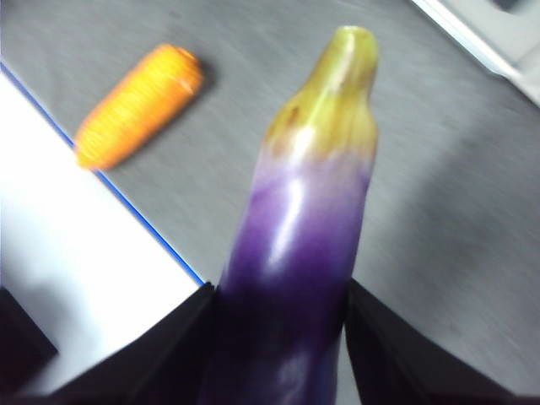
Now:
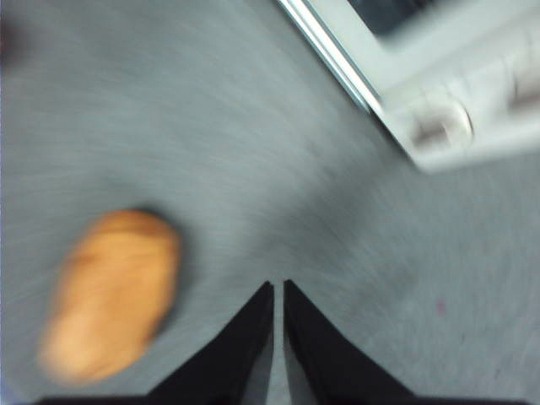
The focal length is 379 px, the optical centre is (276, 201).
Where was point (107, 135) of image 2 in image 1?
hidden
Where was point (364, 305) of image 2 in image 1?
[507, 266]
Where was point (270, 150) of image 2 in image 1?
[406, 128]
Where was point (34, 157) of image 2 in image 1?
[232, 147]
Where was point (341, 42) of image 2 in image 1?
[470, 22]
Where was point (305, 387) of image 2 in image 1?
on the gripper
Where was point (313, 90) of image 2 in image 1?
[447, 70]
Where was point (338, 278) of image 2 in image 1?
[478, 240]
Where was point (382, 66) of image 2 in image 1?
[511, 37]
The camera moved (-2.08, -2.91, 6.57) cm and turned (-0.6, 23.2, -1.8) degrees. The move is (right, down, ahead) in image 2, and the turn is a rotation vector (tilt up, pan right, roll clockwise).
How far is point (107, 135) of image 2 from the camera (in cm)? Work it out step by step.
Same point in image 1: hidden, so can't triangulate
Depth by eye ≈ 25.8 cm
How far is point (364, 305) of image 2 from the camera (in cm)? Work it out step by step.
Same point in image 1: (507, 266)
Lens distortion: small
Without the rotation = (507, 266) rotated by (0.6, -23.2, 1.8) degrees = (328, 257)
Disparity in y = 257 − 305 = -48 px
Pixels from centre = 257 − 201 = 56 px
Depth = (focal length × move down − pixels from centre × move ahead) / disparity = (379 × (-2.91) − 56 × 6.57) / (-48) = (-1102.89 − 367.92) / (-48) = -1470.81 / (-48) = 30.6 cm
